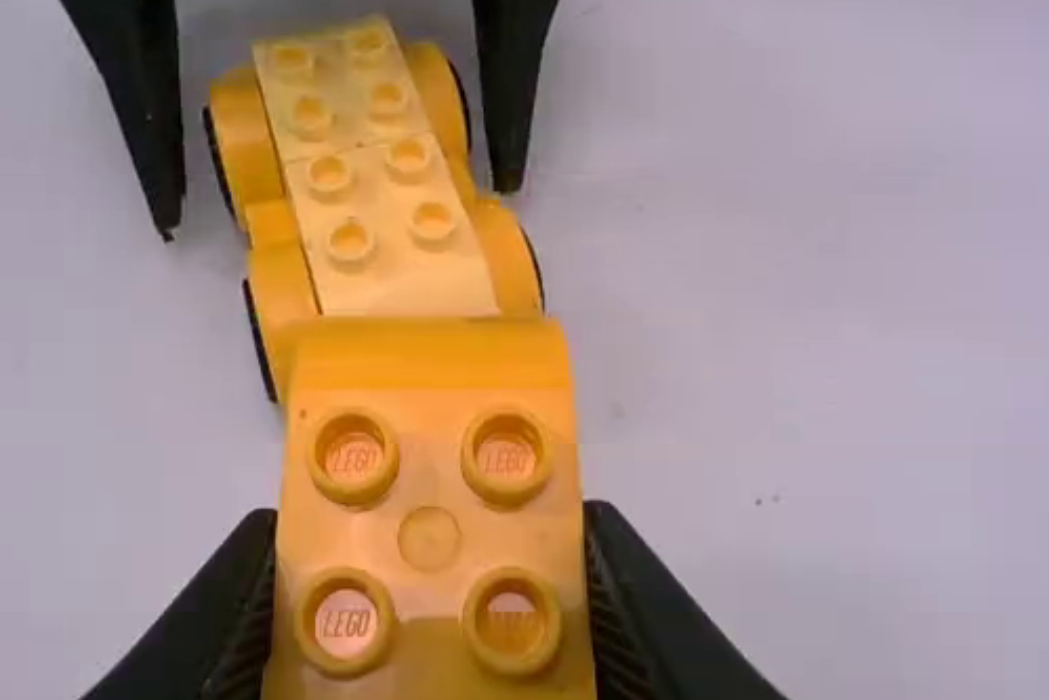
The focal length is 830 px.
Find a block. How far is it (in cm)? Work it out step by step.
Pixel: (429, 541)
Opposite edges: (276, 531), (581, 531)
Size in pixels = 581 - 276 = 305 px
Physical size ~ 3.1 cm
Depth = focal length * physical size / size in pixels = 830 * 3.1 / 305 = 8.4 cm
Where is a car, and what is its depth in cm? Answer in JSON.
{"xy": [360, 188], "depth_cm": 16.3}
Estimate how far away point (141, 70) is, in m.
0.171
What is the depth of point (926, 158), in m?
0.224
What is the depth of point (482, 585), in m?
0.078
